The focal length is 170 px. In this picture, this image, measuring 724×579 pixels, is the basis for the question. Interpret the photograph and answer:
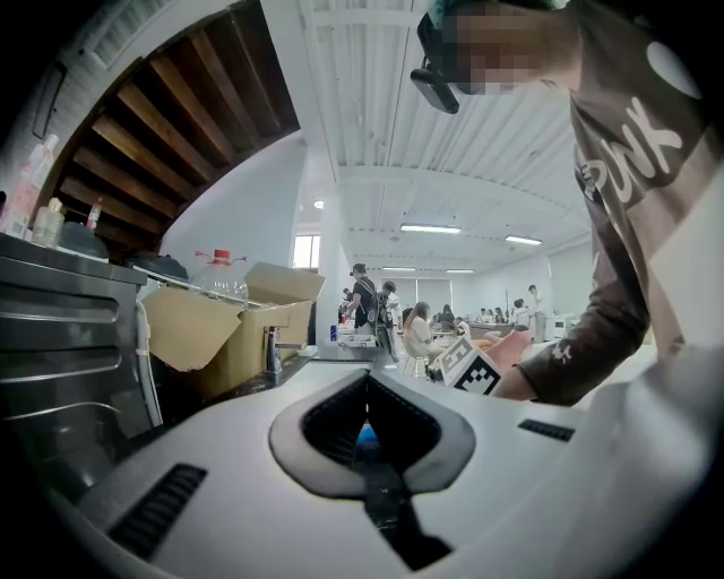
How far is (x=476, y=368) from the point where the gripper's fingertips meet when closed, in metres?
0.159

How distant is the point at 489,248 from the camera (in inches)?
148.96

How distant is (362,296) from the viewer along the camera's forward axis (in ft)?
6.970

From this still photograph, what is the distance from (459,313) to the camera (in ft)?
14.668

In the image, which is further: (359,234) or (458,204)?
(359,234)

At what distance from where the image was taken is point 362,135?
150.6cm

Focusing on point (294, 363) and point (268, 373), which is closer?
point (268, 373)

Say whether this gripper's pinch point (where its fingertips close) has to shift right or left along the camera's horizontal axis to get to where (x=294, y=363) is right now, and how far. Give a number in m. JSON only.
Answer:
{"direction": "left", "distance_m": 0.307}

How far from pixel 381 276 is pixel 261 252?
3.572 m

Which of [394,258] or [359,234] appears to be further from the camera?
[394,258]

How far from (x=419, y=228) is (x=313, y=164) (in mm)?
2136

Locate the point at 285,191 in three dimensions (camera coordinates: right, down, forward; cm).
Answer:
(-68.4, -84.7, 131.2)

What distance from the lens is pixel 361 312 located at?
213.3cm

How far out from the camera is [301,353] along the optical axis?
810 mm

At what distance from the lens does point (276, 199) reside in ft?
4.269

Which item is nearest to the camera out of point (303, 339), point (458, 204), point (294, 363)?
point (294, 363)

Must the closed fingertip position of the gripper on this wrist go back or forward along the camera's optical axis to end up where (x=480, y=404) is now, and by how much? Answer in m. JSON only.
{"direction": "back", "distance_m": 0.052}

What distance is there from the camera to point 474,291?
4.409 meters

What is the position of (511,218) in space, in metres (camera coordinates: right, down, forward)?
(3.093, -1.439, 2.751)

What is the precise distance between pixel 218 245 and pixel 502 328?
4284 mm

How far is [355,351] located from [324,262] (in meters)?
1.420

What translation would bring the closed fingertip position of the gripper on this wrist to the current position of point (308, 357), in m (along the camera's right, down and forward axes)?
(-0.276, 0.289, 0.665)

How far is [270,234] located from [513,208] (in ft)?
12.712

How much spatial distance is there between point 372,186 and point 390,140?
80.0cm

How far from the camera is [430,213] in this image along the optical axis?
9.776 feet

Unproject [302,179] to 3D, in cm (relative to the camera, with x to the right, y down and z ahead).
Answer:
(-56.3, -100.8, 137.9)

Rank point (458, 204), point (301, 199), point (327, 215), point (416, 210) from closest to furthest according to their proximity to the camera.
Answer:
point (301, 199) < point (327, 215) < point (458, 204) < point (416, 210)
